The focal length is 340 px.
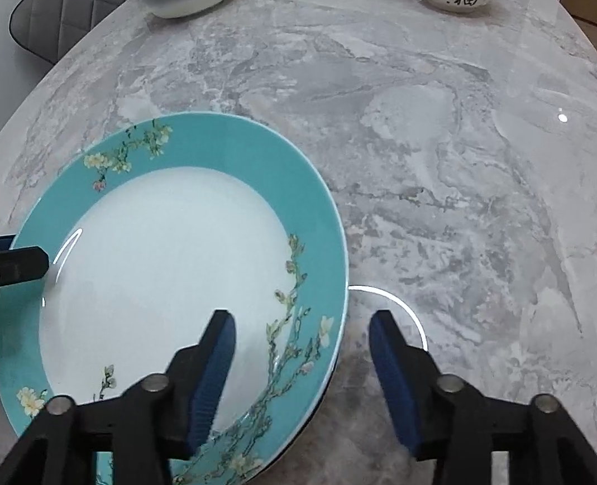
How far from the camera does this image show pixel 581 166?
179mm

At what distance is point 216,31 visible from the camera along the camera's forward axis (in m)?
0.328

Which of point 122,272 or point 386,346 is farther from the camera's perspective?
point 122,272

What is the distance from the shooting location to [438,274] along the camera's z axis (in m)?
0.165

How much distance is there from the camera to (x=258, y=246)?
165 mm

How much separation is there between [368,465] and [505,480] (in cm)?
6.9

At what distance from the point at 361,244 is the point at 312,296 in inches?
2.26

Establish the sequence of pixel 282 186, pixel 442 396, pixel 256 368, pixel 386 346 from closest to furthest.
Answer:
pixel 442 396, pixel 386 346, pixel 256 368, pixel 282 186

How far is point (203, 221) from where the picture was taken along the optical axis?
18.0 centimetres

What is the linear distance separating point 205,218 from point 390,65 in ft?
0.647

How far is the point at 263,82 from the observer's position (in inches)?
10.25

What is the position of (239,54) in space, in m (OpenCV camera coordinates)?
(-0.057, -0.180, 0.291)

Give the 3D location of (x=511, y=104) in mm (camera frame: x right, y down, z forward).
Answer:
(167, -106, 214)

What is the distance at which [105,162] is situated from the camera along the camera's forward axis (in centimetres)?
19.1

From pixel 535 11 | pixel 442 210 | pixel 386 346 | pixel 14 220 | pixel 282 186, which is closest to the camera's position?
pixel 386 346

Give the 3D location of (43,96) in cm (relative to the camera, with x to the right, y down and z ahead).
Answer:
(-36.8, -20.7, 35.9)

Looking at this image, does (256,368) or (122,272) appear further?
(122,272)

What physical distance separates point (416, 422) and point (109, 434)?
2.81 inches

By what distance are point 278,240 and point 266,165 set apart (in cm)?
3.8

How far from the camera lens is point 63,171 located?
181 millimetres

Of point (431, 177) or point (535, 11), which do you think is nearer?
point (431, 177)

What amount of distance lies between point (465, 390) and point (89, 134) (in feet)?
1.144

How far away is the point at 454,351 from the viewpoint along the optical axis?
14.6 cm
